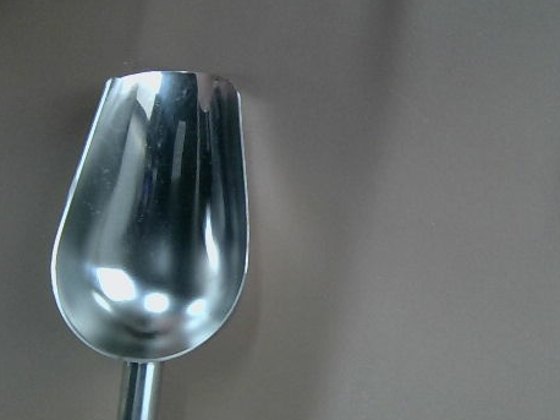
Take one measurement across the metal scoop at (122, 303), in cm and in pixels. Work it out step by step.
Physical size ≈ 8.4 cm
Edge pixels: (53, 284), (215, 330)
Apparent size = √((215 − 53)² + (330 − 284)²) = 168 px
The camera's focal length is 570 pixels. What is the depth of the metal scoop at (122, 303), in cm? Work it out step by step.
Distance = focal length × physical size / apparent size = 570 × 8.4 / 168 = 28.5 cm
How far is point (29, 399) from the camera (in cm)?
33.0
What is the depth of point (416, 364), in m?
0.299
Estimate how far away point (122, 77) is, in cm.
28.2
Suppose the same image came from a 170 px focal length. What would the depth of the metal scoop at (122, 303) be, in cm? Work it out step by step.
Distance = focal length × physical size / apparent size = 170 × 8.4 / 168 = 8.5 cm
